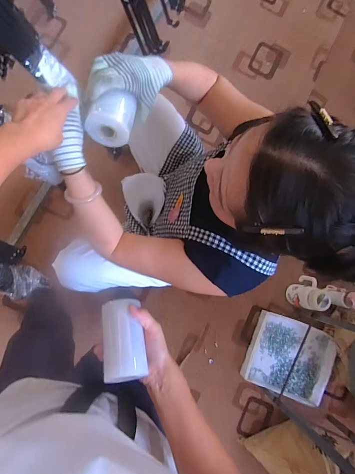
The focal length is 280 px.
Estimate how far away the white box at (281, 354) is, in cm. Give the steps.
Edges: (249, 343), (331, 374)
True size ≈ 40.6 cm
Size in the image = √((331 - 249)² + (374 - 343)²) = 88 px
Depth = focal length × true size / size in the image = 280 × 40.6 / 88 = 129.2 cm
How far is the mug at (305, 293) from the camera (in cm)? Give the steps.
Edges: (285, 296), (330, 297)
True size ≈ 21.1 cm
Size in the image = √((330 - 285)² + (297 - 296)²) = 45 px
Depth = focal length × true size / size in the image = 280 × 21.1 / 45 = 131.3 cm
